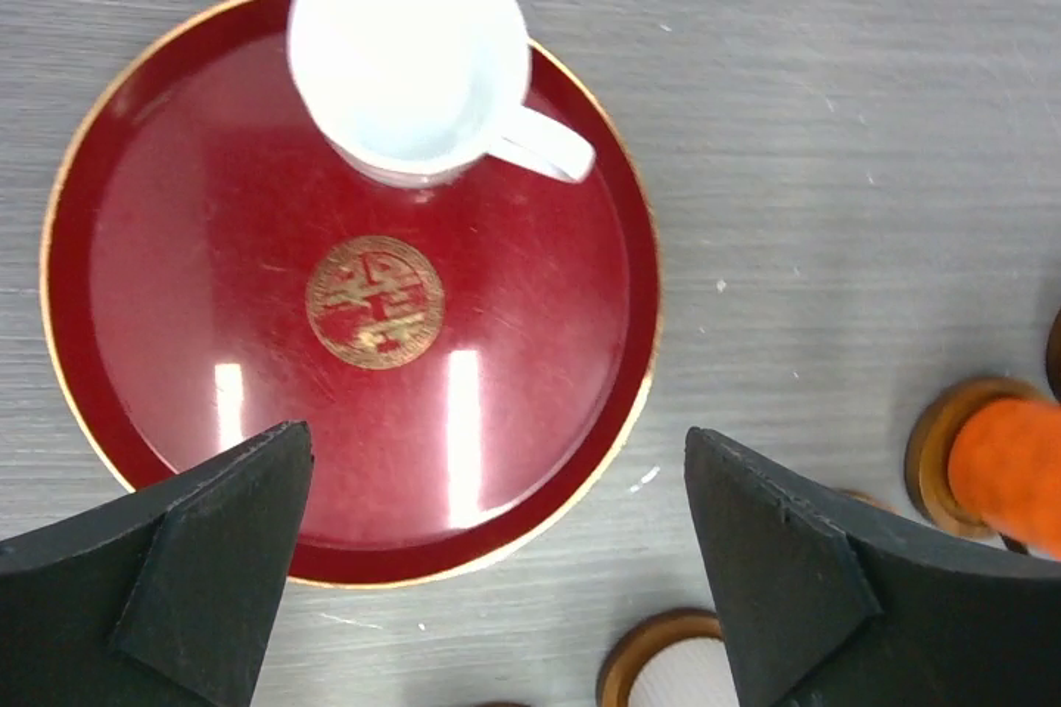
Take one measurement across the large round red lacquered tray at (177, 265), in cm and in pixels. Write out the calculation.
Real size ≈ 30.1 cm
Opposite edges: (47, 244), (653, 357)
Apparent size = √((653 − 47)² + (357 − 244)²) = 616 px
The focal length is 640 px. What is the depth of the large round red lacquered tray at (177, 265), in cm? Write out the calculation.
Distance = focal length × real size / apparent size = 640 × 30.1 / 616 = 31.3 cm
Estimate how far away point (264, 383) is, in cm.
33.7
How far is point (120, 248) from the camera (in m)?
0.313
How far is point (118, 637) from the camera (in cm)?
7.5
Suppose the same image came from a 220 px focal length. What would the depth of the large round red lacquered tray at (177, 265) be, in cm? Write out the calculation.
Distance = focal length × real size / apparent size = 220 × 30.1 / 616 = 10.8 cm
